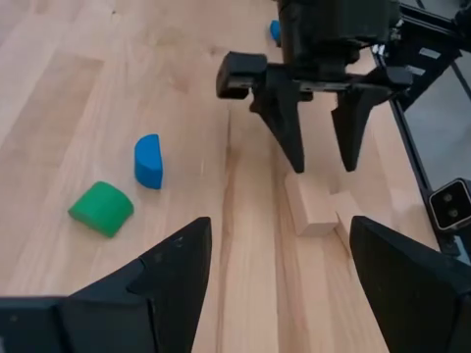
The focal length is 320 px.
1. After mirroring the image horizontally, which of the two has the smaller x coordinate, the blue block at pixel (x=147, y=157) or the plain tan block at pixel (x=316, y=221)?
The plain tan block.
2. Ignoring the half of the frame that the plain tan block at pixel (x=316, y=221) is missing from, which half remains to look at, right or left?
Right.
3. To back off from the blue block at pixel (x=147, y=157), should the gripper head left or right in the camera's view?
Right.
